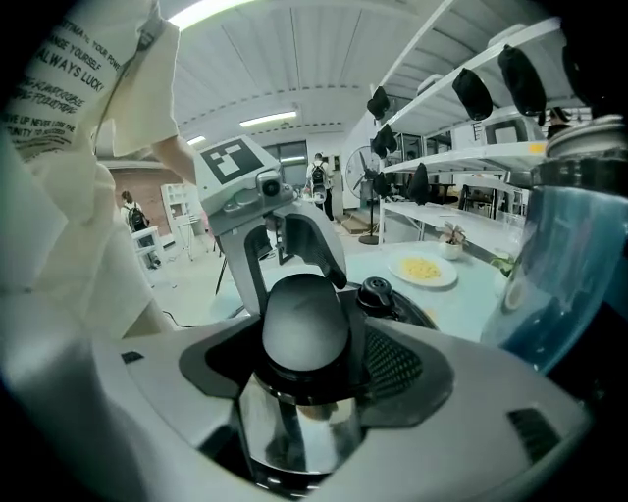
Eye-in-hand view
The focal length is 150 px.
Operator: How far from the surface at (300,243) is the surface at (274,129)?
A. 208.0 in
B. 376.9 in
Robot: A
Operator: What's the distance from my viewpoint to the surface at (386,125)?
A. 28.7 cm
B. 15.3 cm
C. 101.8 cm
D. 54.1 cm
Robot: C
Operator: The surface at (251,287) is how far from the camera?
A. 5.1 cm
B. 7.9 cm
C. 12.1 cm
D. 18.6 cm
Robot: C
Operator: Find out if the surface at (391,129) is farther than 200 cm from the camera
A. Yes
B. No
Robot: B
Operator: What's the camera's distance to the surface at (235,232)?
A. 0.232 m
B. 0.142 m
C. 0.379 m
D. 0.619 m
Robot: B
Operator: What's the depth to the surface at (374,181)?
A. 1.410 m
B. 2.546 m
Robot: A
